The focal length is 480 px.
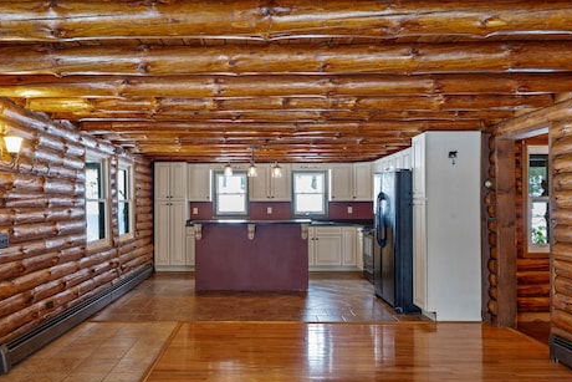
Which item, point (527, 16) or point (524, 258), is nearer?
point (527, 16)

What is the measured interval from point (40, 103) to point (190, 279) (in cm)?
525

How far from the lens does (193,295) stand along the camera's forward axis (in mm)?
7650

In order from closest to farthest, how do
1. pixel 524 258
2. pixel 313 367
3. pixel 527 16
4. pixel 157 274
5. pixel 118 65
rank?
pixel 527 16
pixel 118 65
pixel 313 367
pixel 524 258
pixel 157 274

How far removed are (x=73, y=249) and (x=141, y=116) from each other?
1888 mm

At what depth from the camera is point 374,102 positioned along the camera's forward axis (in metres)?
4.78

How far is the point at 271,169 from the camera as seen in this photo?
34.6ft

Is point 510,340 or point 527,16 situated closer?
point 527,16

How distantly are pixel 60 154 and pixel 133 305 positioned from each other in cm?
255

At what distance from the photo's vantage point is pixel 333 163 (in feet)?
34.9

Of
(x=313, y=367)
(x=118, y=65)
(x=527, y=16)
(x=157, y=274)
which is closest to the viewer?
(x=527, y=16)

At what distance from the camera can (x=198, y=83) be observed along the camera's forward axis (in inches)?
164

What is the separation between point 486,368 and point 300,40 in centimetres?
334

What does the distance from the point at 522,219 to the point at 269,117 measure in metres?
3.65

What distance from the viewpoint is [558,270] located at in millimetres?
4812

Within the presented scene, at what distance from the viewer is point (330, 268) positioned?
408 inches

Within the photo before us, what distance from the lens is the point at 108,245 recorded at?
7.17 m

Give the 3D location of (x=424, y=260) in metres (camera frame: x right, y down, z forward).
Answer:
(1.77, 0.90, 6.27)

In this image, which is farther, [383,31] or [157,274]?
[157,274]

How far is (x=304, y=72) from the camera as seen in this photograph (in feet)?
11.9

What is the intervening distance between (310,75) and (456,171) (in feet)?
9.63

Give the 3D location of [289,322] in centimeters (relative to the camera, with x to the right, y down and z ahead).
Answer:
(3, 163, 589)

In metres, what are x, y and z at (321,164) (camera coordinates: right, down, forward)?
(0.76, -0.57, 10.60)
